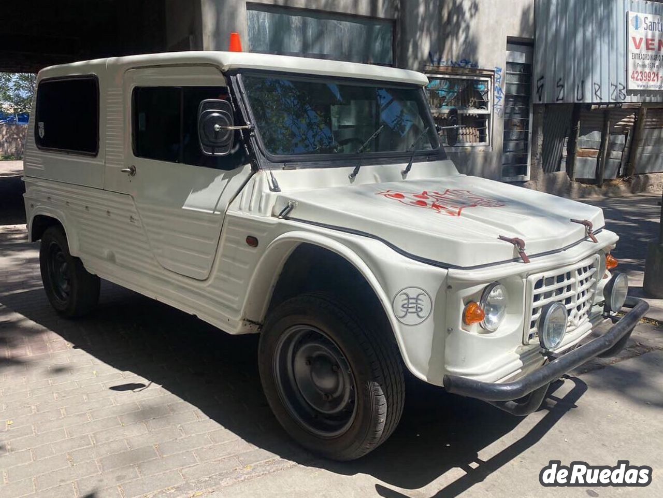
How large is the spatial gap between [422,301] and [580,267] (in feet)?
3.25

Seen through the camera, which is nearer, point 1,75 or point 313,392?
point 313,392

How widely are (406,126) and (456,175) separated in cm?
48

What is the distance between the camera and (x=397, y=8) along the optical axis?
10203mm

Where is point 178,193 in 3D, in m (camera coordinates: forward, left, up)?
(4.05, 0.94, 0.34)

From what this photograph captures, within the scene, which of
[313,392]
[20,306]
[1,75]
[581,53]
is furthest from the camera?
[1,75]

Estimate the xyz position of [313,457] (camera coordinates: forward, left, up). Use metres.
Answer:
(3.42, 0.09, -1.09)

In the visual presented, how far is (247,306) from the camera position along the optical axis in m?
3.61

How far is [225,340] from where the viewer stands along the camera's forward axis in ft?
17.1

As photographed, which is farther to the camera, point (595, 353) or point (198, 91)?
point (198, 91)

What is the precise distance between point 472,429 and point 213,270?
1.74 m

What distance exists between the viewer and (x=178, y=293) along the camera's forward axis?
4125 mm

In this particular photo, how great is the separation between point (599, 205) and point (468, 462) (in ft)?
34.0

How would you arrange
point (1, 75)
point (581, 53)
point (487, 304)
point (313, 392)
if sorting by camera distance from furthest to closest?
1. point (1, 75)
2. point (581, 53)
3. point (313, 392)
4. point (487, 304)

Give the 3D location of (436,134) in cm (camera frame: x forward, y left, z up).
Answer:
(457, -73, 79)

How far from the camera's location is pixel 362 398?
3.09 meters

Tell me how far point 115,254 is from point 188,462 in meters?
1.85

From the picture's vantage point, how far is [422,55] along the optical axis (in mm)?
10602

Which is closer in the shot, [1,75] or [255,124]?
[255,124]

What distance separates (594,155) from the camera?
13836 millimetres

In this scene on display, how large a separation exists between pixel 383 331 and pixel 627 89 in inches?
490

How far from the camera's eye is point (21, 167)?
1032 inches

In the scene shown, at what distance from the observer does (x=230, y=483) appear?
3.19 meters
